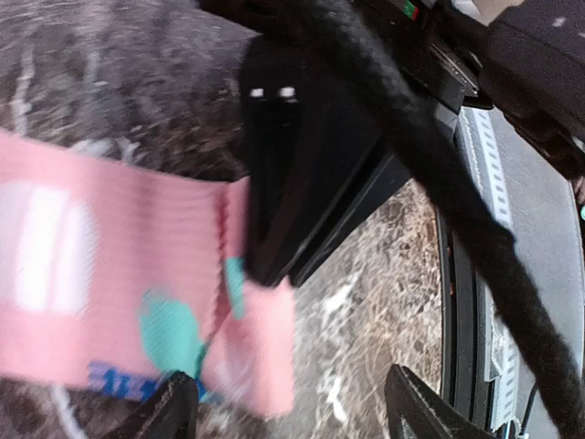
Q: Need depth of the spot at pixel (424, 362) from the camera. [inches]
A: 6.3 inches from the camera.
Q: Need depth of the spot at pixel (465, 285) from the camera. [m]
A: Approximately 0.190 meters.
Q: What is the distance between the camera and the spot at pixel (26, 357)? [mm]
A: I'd estimate 77 millimeters.
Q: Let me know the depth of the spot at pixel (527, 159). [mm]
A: I'd say 306 millimeters.
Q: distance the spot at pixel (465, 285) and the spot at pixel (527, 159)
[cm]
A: It's about 24.6 centimeters.
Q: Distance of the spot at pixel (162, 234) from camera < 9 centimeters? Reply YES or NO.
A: NO
